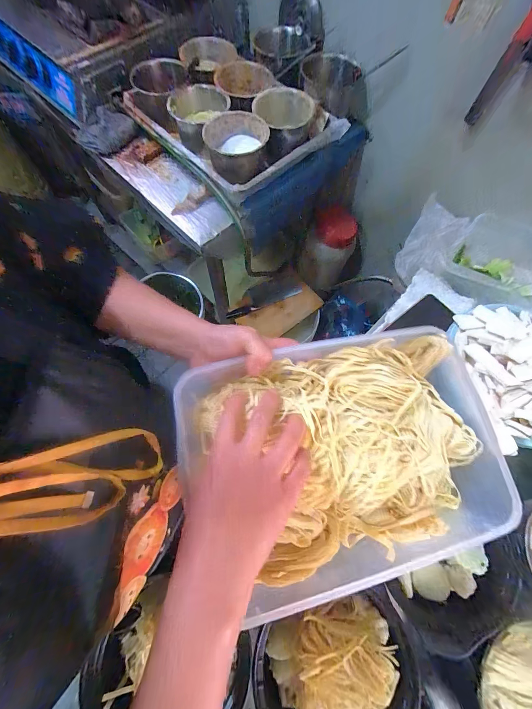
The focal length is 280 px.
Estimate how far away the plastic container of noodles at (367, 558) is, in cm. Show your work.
Opposite edges: (185, 491), (475, 388)
Actual size ≈ 32.2 cm
Apparent size = √((475 − 185)² + (491 − 388)²) = 308 px
Distance = focal length × actual size ÷ apparent size = 280 × 32.2 ÷ 308 = 29.3 cm
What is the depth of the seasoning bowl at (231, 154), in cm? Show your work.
Opposite edges: (235, 110), (235, 184)
Actual size ≈ 16.0 cm
Apparent size = 184 − 110 = 74 px
Distance = focal length × actual size ÷ apparent size = 280 × 16.0 ÷ 74 = 60.5 cm
